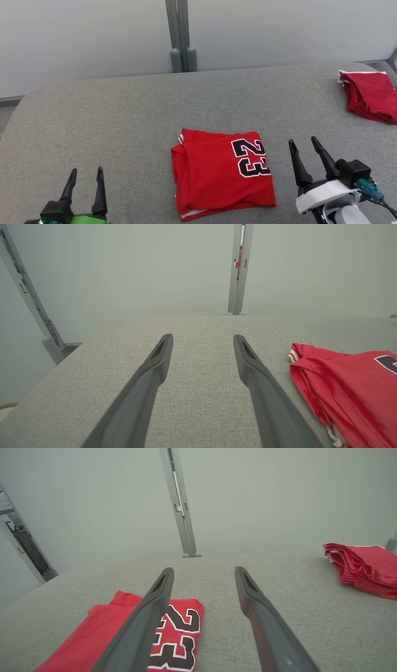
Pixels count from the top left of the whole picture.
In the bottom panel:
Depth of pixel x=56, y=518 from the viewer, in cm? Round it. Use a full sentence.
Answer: From the lens, pixel x=56, y=518 is about 88 cm away.
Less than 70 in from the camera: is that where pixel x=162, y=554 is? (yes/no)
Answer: Yes
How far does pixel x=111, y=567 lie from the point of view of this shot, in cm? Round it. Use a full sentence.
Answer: In camera coordinates, pixel x=111, y=567 has a depth of 54 cm.
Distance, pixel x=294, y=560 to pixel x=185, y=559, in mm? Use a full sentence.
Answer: From pixel x=294, y=560 to pixel x=185, y=559 it is 308 mm.
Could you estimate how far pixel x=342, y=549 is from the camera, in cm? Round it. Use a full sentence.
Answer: Pixel x=342, y=549 has a depth from the camera of 29 cm.
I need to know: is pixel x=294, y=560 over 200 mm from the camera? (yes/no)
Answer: Yes
